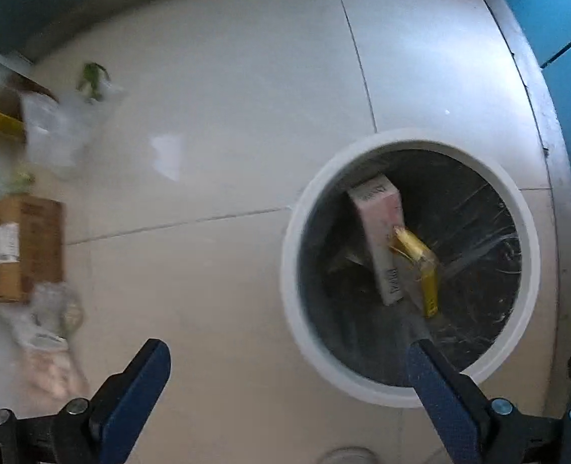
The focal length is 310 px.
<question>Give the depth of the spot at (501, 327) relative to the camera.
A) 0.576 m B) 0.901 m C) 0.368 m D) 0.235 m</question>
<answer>D) 0.235 m</answer>
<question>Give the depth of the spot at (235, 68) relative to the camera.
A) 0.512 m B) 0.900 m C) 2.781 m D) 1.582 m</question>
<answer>A) 0.512 m</answer>
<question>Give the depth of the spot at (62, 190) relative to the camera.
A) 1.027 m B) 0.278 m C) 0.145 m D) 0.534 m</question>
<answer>D) 0.534 m</answer>
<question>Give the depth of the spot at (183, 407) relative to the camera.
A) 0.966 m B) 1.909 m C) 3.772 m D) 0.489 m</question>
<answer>D) 0.489 m</answer>
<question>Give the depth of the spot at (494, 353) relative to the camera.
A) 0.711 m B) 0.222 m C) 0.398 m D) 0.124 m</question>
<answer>B) 0.222 m</answer>
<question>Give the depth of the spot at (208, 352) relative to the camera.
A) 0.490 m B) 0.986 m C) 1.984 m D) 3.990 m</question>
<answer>A) 0.490 m</answer>
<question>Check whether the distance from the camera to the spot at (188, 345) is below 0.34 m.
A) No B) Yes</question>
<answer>A) No</answer>
